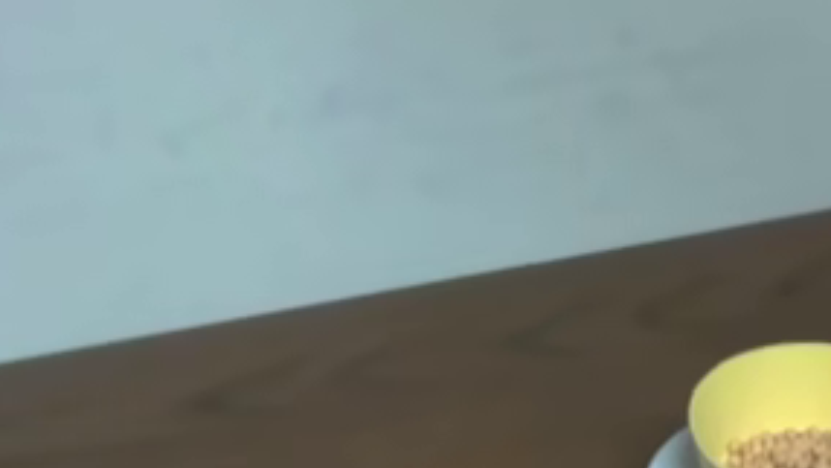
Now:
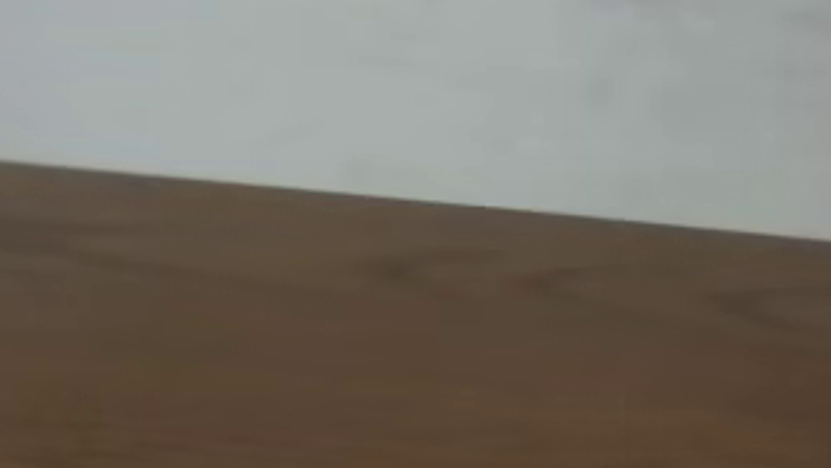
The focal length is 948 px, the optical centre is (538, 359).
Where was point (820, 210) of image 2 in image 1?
[577, 227]
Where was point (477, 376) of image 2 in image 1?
out of view
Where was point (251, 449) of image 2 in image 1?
out of view
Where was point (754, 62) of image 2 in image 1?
[479, 123]
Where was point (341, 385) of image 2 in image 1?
out of view
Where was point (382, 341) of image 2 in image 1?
out of view
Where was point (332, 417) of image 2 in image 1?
out of view
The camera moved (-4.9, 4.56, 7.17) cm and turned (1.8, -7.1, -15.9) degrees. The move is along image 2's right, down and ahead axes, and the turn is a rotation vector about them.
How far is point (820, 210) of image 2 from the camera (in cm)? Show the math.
In image 1: (577, 227)
Lens distortion: small
Without the rotation = (577, 227) rotated by (-1.8, 7.1, 15.9) degrees = (725, 287)
Shift in x = 725 - 820 = -95 px
Pixels from centre = 725 - 538 = 187 px
Depth = (focal length · move right - pixels from centre · move ahead) / shift = (948 · (-4.9) - 187 · 7.17) / (-95) = (-4645.2 - 1340.79) / (-95) = -5985.99 / (-95) = 63.0 cm
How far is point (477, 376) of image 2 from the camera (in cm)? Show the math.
In image 1: out of view, so can't triangulate
Depth ≈ 43.6 cm
